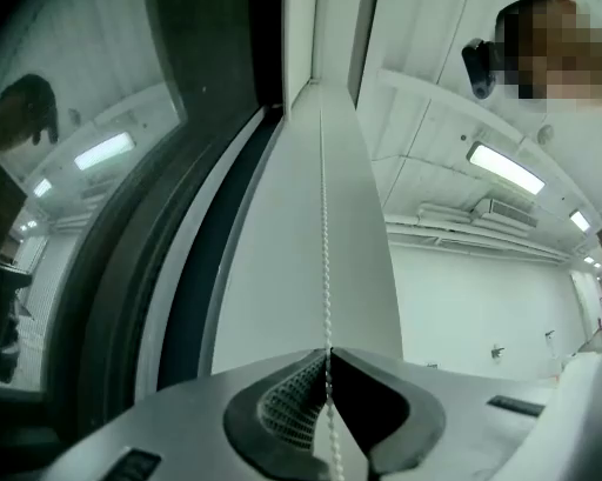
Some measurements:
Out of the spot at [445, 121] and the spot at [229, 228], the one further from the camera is the spot at [445, 121].
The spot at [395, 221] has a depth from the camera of 1.89m.
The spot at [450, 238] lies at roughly 1.83m from the camera.
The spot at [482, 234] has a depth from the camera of 1.71m.
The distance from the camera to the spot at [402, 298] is 1.86m.
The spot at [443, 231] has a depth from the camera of 1.86m.
